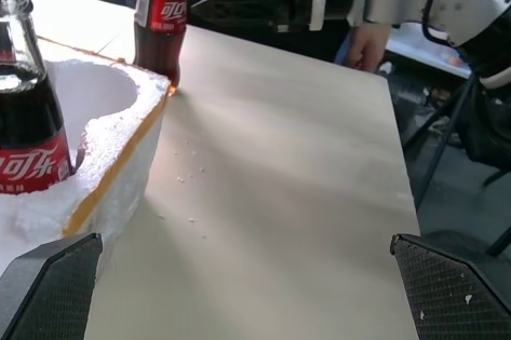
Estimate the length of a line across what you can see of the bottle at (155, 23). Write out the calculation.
Real span: about 5.2 cm
Edge pixels: (135, 23), (186, 23)
Span in pixels = 186 - 135 = 51 px
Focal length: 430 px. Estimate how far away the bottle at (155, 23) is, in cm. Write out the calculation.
Distance = focal length * real span / span in pixels = 430 * 5.2 / 51 = 43.8 cm
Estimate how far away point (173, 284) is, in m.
0.289
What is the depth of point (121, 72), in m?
0.289
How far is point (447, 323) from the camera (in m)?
0.080
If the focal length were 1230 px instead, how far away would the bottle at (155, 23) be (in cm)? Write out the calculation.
Distance = focal length * real span / span in pixels = 1230 * 5.2 / 51 = 125.4 cm
